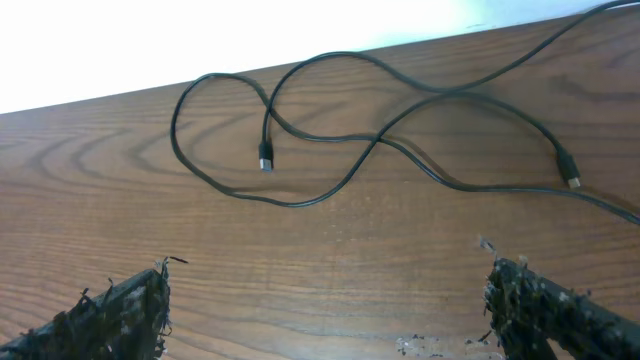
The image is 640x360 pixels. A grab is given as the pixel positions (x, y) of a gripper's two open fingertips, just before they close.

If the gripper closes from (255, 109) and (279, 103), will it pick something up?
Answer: No

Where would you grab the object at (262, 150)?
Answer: [[255, 147], [279, 142]]

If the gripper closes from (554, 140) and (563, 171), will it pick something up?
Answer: No

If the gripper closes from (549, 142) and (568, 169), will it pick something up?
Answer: No

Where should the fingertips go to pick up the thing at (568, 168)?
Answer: [[543, 164], [584, 157]]

